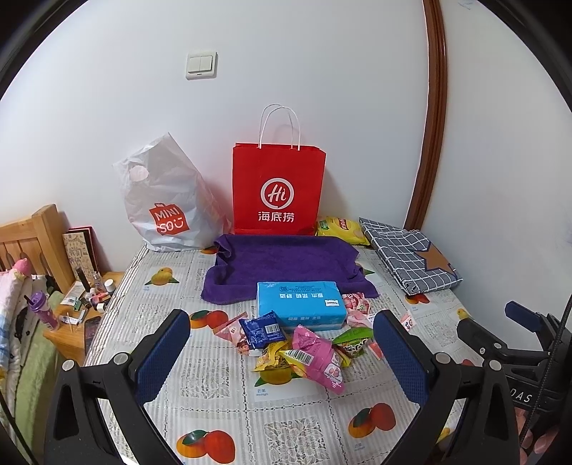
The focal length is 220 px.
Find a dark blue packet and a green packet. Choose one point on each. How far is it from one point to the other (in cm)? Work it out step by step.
Dark blue packet: pixel (263, 328), depth ≈ 31.8 cm
Green packet: pixel (353, 341), depth ≈ 32.1 cm
Offset in the image plane ≈ 14.7 cm
Depth offset = 32.1 − 31.8 = 0.3 cm
Total distance = √(offset in the image plane² + depth offset²) = √(14.7² + 0.3²) = 14.7 cm
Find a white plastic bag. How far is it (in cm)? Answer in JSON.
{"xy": [164, 204], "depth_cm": 46.6}
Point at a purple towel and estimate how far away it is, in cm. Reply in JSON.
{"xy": [282, 260], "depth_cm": 57.3}
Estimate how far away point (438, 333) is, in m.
0.38
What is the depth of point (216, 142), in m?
0.57
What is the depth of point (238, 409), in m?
0.25
